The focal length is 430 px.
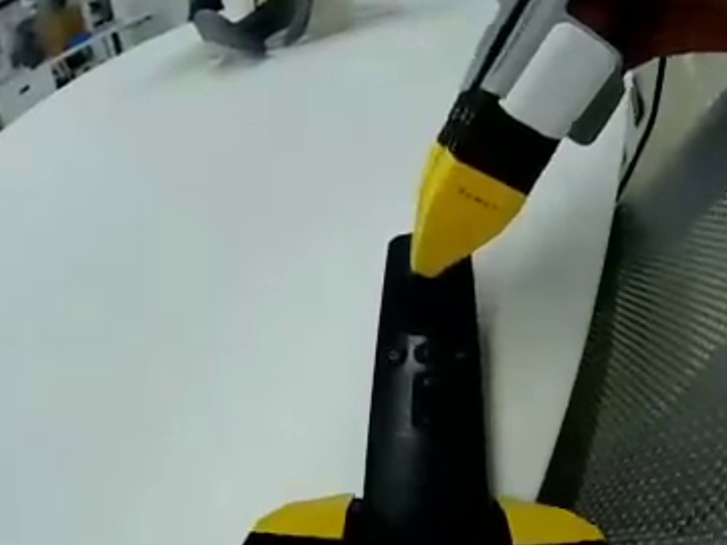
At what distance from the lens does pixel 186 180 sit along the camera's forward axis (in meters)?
0.291

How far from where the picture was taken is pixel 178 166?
0.310m

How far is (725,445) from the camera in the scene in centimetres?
8.7

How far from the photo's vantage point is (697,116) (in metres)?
0.170

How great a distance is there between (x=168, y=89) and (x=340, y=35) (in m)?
0.250

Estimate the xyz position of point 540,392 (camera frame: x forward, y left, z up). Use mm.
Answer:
(142, -64, -44)

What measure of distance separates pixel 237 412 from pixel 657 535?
0.515ft

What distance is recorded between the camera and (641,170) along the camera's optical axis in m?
0.208

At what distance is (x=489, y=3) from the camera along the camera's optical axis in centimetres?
69.8

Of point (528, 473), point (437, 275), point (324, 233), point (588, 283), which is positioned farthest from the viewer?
point (324, 233)

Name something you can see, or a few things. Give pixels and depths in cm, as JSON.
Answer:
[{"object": "white table", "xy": [130, 311], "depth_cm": 20.4}, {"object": "remote", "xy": [425, 412], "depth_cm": 11.9}]

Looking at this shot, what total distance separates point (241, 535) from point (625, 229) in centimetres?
23.0

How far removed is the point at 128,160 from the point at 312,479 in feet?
1.103

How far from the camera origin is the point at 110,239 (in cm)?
25.5

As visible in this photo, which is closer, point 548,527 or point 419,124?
point 548,527

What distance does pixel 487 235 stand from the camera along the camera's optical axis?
0.138 meters

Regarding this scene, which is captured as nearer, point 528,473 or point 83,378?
point 528,473

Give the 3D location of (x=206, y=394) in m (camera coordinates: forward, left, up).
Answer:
(0.164, 0.066, -0.049)
